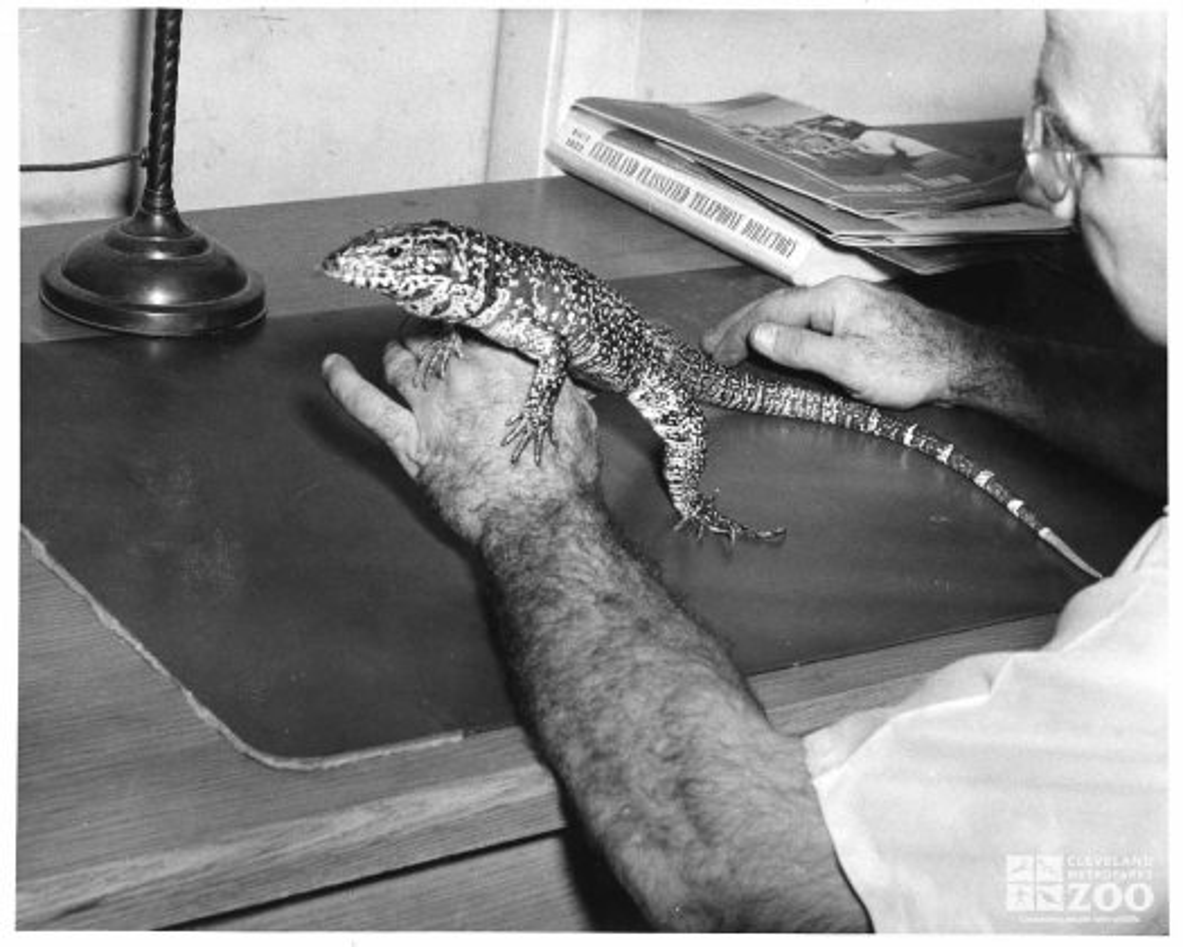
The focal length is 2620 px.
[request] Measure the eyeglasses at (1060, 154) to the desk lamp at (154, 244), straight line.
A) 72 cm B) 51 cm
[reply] A
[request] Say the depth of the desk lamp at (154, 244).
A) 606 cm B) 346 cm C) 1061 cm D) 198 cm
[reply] D
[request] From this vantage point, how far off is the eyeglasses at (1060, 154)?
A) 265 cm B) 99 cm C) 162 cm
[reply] C
